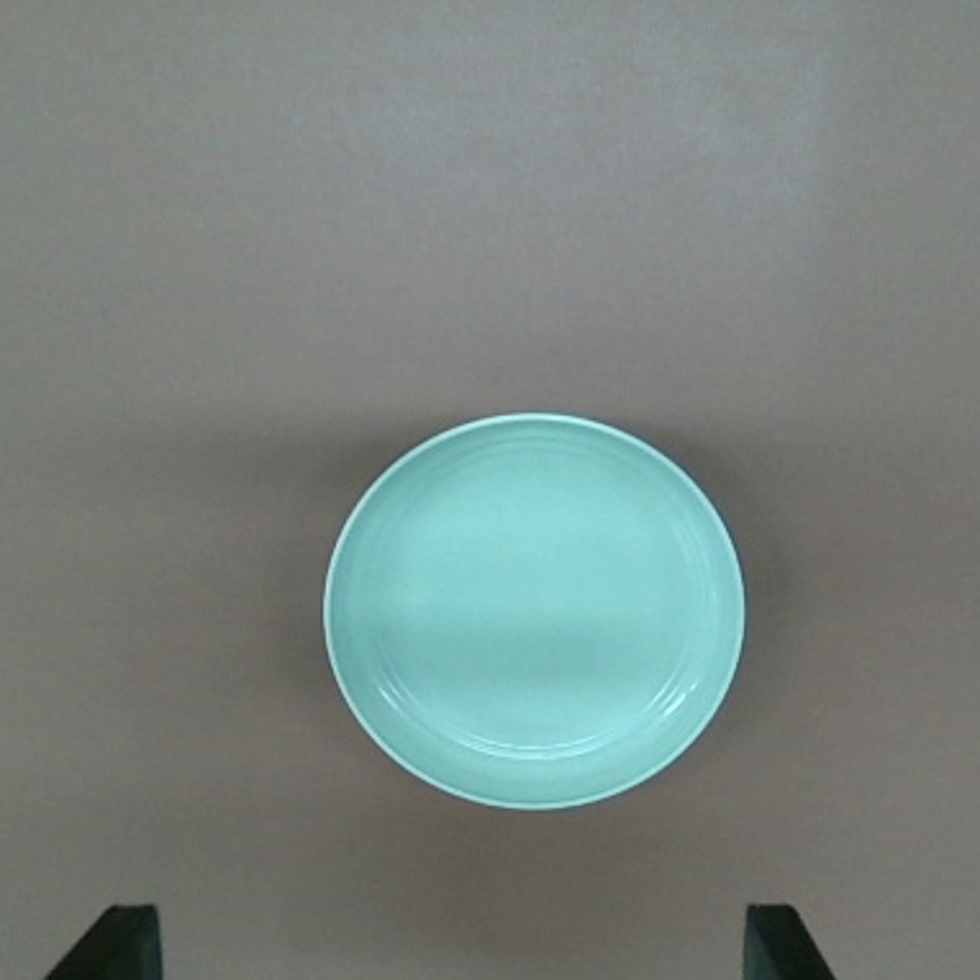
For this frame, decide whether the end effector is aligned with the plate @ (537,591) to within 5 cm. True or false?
true
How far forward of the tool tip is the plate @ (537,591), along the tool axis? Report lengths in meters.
0.326
